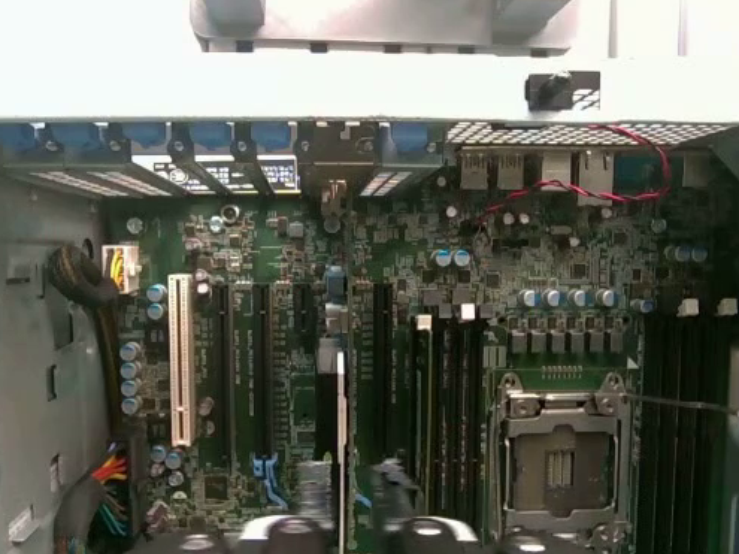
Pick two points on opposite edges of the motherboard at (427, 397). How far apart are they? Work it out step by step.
Physical size ~ 26.3 cm
Opposite edges: (148, 434), (647, 369)
Apparent size = sqrt((647 - 148)**2 + (434 - 369)**2) = 503 px
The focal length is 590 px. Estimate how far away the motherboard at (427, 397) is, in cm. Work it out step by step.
Depth = focal length * physical size / apparent size = 590 * 26.3 / 503 = 30.8 cm
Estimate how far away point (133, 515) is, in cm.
28.6
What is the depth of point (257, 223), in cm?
30.0
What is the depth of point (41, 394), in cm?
23.4
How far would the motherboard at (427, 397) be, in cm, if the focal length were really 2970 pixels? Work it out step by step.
Depth = focal length * physical size / apparent size = 2970 * 26.3 / 503 = 155.3 cm
